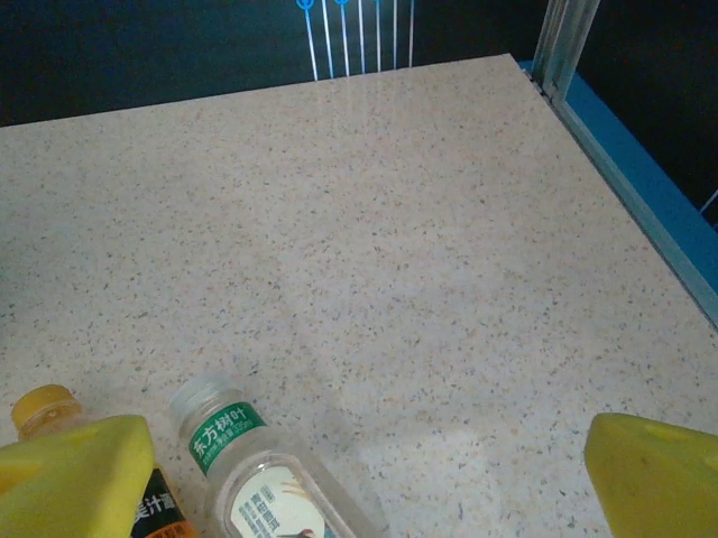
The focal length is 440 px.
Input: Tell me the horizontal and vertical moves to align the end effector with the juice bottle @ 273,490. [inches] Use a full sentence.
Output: To center the juice bottle @ 273,490 on the tool axis, the gripper moves 1.6 inches to the left and 4.1 inches down.
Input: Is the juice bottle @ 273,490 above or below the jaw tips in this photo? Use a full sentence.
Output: The juice bottle @ 273,490 appears below the jaw tips in the photo.
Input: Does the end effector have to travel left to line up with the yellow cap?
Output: yes
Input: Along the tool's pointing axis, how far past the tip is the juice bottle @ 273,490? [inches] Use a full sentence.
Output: For the fingertips to be even with the juice bottle @ 273,490, the arm must advance 2.6 inches.
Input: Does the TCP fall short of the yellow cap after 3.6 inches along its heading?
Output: yes
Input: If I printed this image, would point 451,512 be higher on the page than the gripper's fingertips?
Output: No.
